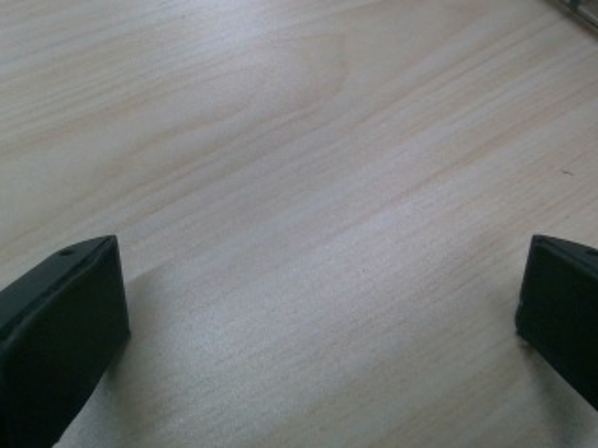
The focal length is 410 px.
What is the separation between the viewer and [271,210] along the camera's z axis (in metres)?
0.112

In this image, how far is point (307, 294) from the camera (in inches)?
3.97

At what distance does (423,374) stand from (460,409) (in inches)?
0.40

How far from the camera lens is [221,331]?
0.311ft

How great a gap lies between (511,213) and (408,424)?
0.208 ft

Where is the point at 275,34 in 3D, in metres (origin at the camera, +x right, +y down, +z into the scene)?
(-0.008, -0.067, 0.143)

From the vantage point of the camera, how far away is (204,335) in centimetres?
9.4

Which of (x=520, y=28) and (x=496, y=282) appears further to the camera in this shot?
(x=520, y=28)

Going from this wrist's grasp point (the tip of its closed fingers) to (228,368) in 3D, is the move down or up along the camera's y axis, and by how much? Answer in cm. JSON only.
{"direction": "down", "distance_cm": 2.5}

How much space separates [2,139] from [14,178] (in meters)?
0.016

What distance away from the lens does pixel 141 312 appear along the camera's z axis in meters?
0.096

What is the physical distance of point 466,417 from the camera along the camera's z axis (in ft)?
0.292

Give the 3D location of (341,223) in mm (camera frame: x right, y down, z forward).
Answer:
(11, 0, 111)

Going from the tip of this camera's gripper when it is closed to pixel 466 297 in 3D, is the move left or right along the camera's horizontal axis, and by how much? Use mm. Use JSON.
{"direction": "right", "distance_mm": 37}

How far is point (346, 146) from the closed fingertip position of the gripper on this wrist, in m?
0.033

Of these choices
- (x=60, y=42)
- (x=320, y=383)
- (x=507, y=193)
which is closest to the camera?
(x=320, y=383)

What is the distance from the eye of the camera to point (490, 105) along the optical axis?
5.17 inches

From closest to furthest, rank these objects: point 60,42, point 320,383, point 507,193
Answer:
point 320,383
point 507,193
point 60,42

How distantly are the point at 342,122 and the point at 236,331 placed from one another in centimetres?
7.1

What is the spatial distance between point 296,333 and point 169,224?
44 mm

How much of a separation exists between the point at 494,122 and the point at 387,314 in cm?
7.2

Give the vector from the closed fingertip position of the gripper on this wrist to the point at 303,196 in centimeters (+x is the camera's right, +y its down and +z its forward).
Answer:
(-0.3, -1.5, 0.1)

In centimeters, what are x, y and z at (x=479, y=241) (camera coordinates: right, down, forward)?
(4.8, 0.5, 10.9)

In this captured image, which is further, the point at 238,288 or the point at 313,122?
the point at 313,122

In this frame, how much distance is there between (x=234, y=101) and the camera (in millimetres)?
129

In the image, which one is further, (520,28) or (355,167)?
(520,28)

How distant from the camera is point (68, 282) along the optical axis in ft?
0.214
